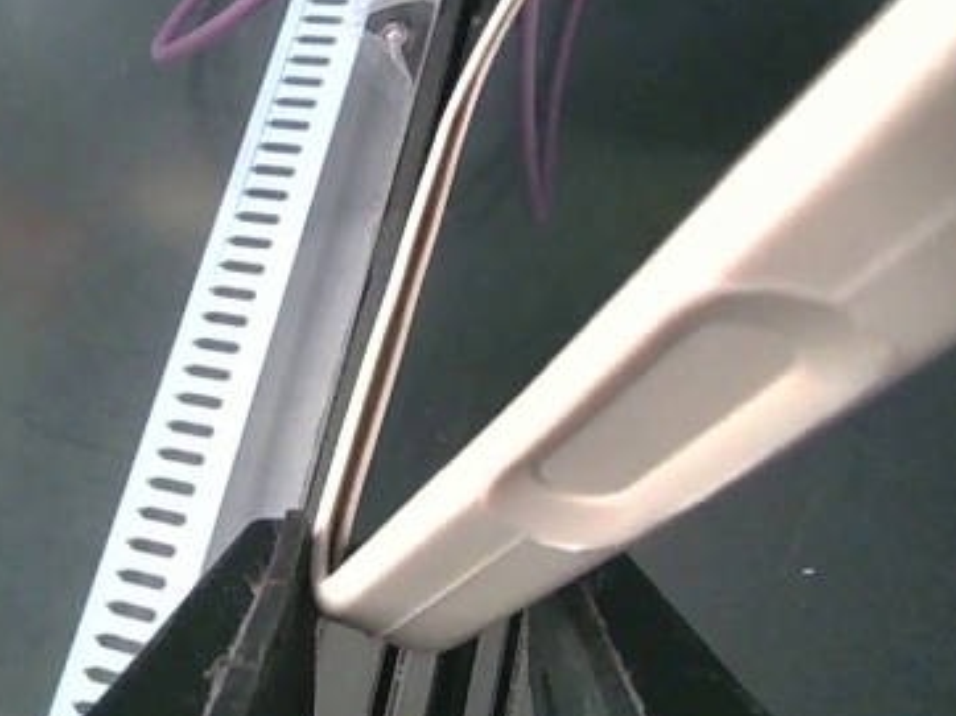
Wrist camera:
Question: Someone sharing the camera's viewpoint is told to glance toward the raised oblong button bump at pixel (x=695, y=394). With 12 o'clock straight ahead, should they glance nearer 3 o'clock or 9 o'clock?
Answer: 3 o'clock

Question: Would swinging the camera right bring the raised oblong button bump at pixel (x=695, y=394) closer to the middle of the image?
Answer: yes

